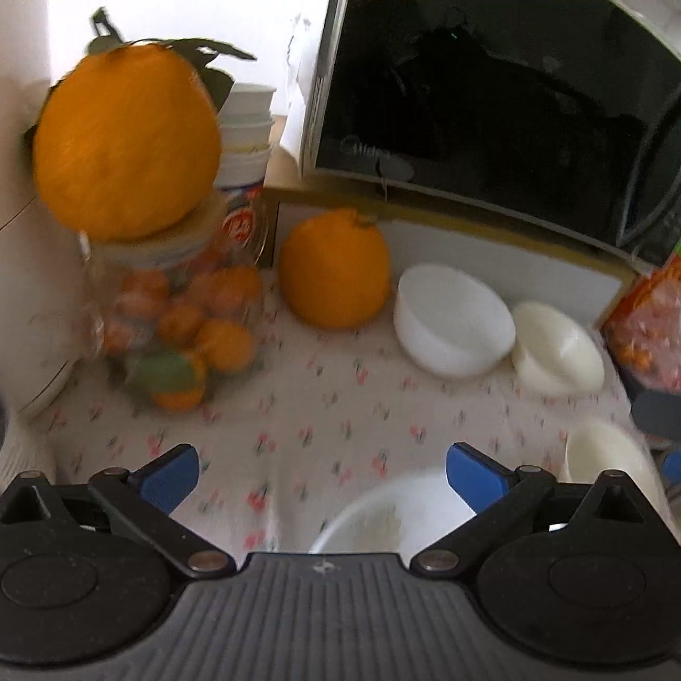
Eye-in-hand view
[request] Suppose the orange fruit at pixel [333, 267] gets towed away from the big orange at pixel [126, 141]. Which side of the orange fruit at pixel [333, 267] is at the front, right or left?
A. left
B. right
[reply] B.
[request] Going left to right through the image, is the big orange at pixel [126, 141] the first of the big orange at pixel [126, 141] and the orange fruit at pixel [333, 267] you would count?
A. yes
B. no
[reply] A.
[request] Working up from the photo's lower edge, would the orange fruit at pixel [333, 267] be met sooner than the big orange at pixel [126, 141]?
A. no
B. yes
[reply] B.
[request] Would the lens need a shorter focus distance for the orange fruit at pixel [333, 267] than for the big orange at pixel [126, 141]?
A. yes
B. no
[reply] B.
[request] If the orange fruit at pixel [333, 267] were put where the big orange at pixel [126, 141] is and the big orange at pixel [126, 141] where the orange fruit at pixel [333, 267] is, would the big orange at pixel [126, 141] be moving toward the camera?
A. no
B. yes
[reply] A.
